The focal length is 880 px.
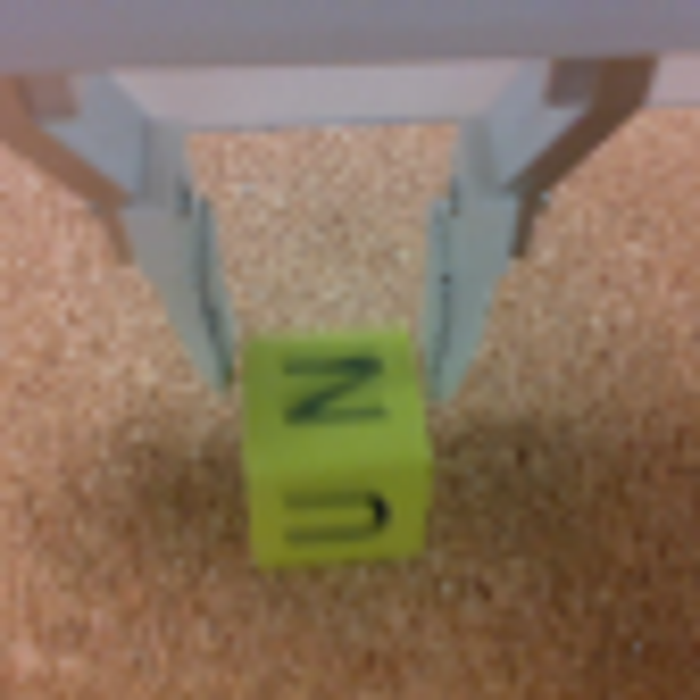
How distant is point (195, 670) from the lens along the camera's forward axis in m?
0.17

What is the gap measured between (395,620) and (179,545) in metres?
0.05

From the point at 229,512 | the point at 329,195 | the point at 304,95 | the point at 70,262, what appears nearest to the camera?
the point at 229,512

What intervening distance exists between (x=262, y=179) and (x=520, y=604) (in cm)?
16.8

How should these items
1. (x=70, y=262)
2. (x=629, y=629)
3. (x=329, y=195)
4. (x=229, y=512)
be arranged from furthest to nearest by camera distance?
1. (x=329, y=195)
2. (x=70, y=262)
3. (x=229, y=512)
4. (x=629, y=629)

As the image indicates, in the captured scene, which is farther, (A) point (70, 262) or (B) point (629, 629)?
(A) point (70, 262)

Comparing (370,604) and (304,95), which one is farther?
(304,95)

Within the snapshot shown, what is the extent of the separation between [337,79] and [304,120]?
1.8 centimetres

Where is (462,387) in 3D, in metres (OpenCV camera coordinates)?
(0.026, 0.009, 0.222)

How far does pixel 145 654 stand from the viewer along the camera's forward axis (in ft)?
0.57

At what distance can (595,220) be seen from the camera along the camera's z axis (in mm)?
270

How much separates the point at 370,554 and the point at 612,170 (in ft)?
0.55

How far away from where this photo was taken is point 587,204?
0.28 metres

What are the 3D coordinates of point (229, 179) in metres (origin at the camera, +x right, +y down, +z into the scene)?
(-0.043, -0.057, 0.290)

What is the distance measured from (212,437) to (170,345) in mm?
35

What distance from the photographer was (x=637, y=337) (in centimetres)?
23.4

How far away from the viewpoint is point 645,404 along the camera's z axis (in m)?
0.22

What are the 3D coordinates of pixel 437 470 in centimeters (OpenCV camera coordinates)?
(1.8, 2.8, 20.3)

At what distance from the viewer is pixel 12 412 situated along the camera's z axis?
0.22 meters

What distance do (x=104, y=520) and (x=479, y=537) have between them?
0.08 m

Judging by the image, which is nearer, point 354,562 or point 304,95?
point 354,562

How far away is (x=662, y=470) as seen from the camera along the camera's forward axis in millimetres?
203

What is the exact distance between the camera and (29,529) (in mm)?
194
